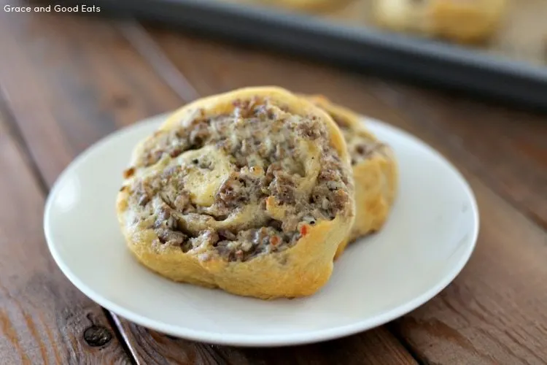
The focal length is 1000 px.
**Question:** Let me know the length of the white ceramic plate.
[a] 0.162 m [b] 0.098 m
**Answer:** a

